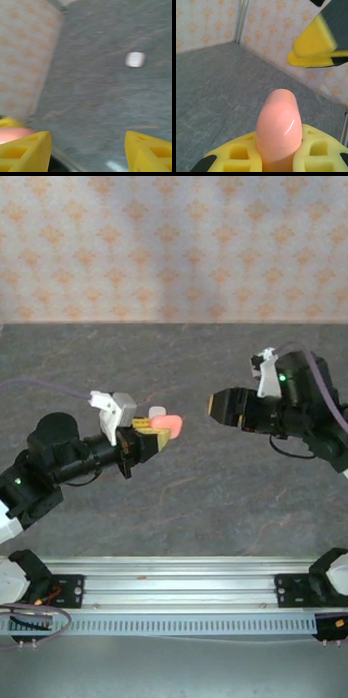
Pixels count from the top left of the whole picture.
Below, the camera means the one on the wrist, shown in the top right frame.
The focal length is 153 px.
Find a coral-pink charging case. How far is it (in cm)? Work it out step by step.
Position in the image: (278, 127)
Endpoints: (256, 130), (302, 130)
Size in pixels = 302 - 256 = 46 px
Real size ≈ 2.0 cm
Distance from the camera = focal length * real size / size in pixels = 153 * 2.0 / 46 = 6.7 cm
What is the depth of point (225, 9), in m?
0.739
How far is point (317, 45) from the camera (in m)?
0.135
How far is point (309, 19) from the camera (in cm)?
68.1
